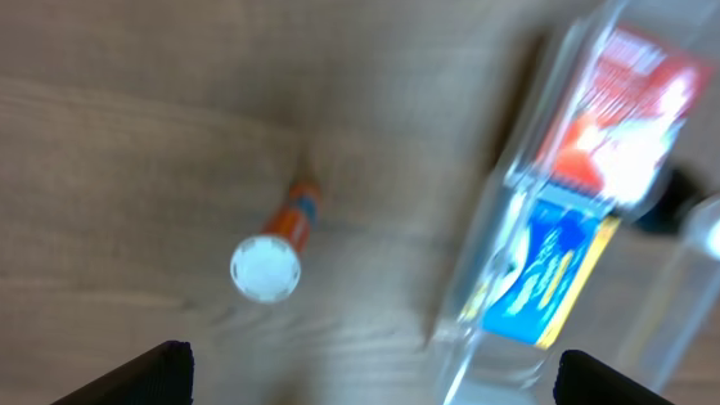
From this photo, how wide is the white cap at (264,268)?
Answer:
about 3.4 centimetres
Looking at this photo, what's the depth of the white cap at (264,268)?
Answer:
about 20.4 centimetres
